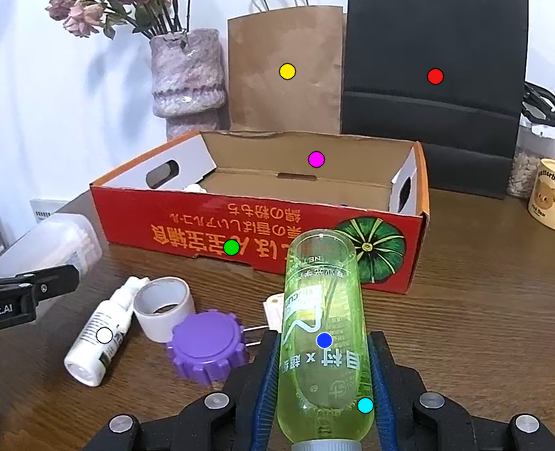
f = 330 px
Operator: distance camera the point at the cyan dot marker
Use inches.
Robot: 3.3 inches
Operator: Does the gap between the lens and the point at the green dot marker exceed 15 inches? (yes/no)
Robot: No
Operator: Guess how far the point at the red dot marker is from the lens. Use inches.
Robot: 14.2 inches
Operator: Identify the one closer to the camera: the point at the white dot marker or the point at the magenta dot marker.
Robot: The point at the white dot marker
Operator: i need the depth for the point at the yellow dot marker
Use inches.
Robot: 18.4 inches
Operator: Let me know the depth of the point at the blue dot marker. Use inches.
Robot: 3.8 inches
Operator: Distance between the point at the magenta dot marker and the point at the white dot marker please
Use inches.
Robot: 13.6 inches
